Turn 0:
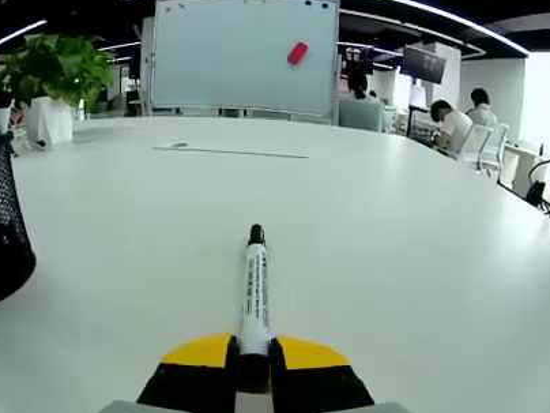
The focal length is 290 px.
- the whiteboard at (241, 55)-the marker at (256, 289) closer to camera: The marker
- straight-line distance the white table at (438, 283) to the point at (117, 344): 21 centimeters
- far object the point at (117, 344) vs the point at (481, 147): The point at (481, 147)
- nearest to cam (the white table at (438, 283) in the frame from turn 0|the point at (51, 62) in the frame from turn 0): The white table at (438, 283) in the frame from turn 0
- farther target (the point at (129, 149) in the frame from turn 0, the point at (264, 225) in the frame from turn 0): The point at (129, 149) in the frame from turn 0
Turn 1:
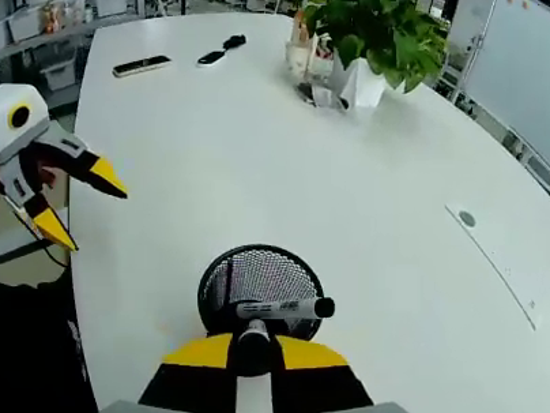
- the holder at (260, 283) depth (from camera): 22 centimeters
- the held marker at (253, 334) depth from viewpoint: 12 centimeters
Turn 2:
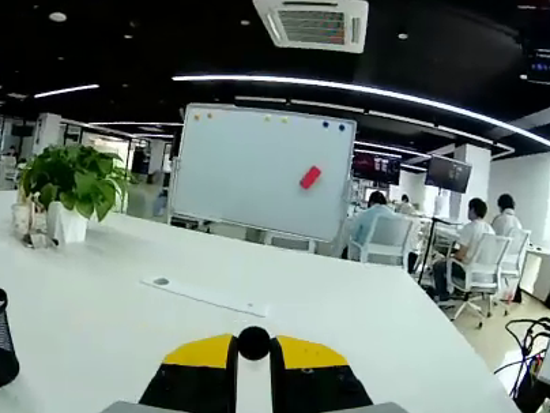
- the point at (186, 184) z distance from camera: 149 centimeters
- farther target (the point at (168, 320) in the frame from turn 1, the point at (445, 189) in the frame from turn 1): The point at (445, 189) in the frame from turn 1
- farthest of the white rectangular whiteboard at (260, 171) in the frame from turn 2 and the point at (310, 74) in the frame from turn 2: The point at (310, 74) in the frame from turn 2
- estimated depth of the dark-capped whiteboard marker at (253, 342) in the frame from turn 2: 11 centimeters
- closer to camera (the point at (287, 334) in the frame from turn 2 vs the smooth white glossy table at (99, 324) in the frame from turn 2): The smooth white glossy table at (99, 324) in the frame from turn 2
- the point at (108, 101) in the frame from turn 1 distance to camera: 53 centimeters
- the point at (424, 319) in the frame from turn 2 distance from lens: 59 centimeters
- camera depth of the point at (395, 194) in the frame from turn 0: 37 centimeters
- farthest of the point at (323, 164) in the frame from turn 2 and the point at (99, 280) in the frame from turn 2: The point at (323, 164) in the frame from turn 2
